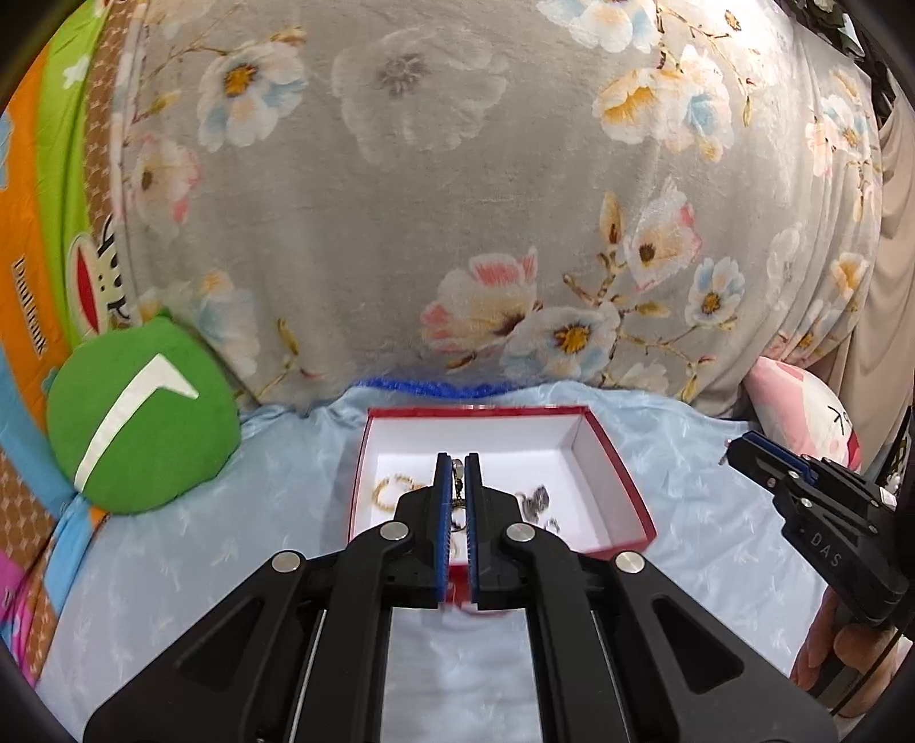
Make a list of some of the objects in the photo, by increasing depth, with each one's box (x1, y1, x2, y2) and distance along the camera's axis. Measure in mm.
- silver earring: [515, 492, 539, 524], 436 mm
- white box with red rim: [349, 406, 657, 602], 451 mm
- silver earring: [531, 485, 550, 512], 453 mm

